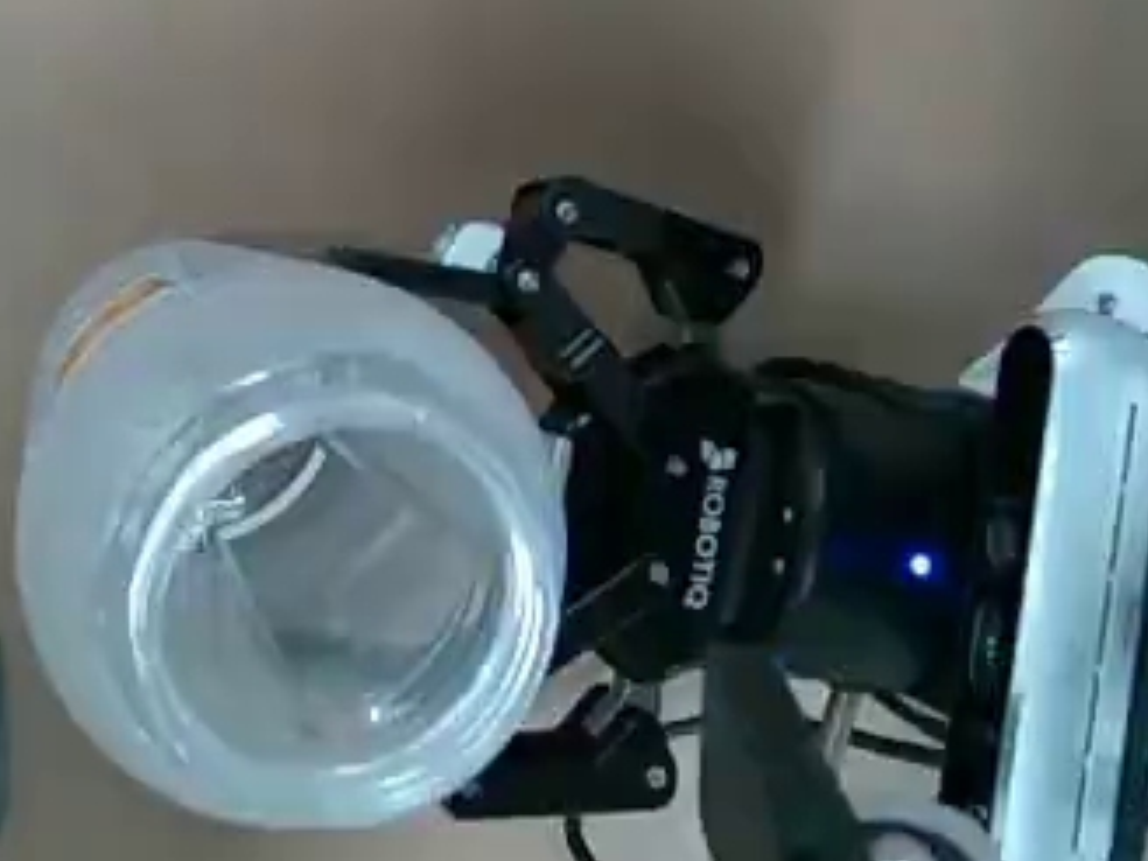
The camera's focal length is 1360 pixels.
check: width of the bottle < 5.5 centimeters? no
Work out how far the bottle is from the camera's viewpoint. Answer in cm. Number only. 25.3
